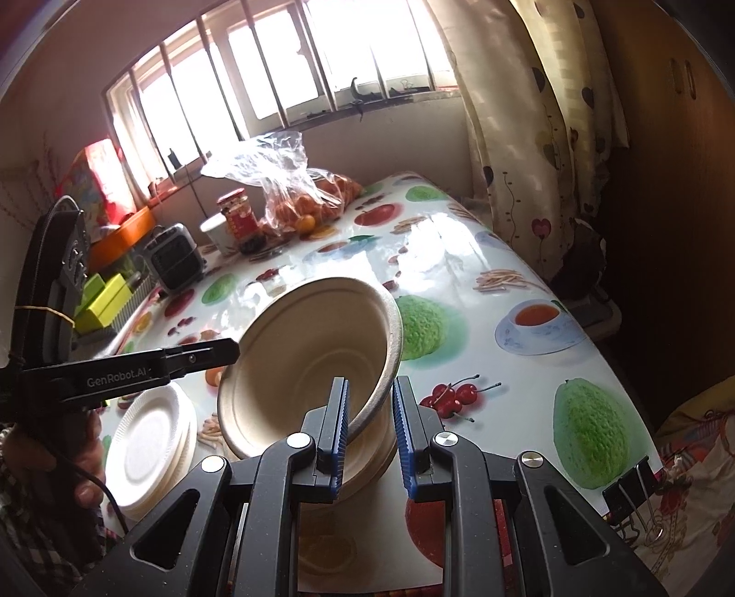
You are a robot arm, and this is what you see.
point [221, 253] camera depth - 0.627m
point [534, 458] depth - 0.063m
distance from camera to point [379, 266] - 0.379m
point [221, 253] distance from point [491, 177] - 0.638m
camera range to point [533, 498] - 0.049m
camera depth of point [313, 176] - 0.555m
more remote of point [558, 303] and point [491, 177] - point [491, 177]
